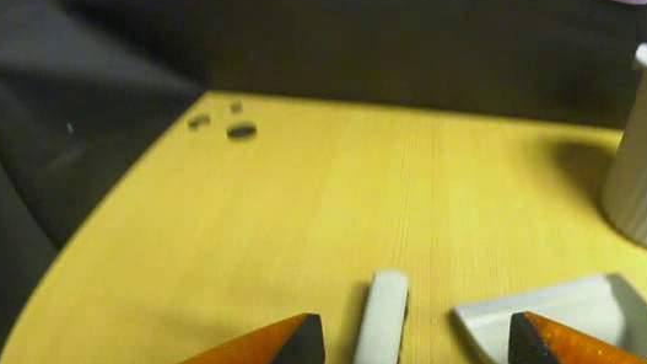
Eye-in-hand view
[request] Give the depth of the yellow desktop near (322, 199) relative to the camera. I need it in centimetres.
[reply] 53.2
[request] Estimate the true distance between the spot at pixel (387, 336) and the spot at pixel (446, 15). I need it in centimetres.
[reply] 48.9
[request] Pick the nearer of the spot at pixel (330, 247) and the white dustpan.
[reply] white dustpan
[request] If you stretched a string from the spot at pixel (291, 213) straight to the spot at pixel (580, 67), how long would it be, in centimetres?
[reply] 51.6
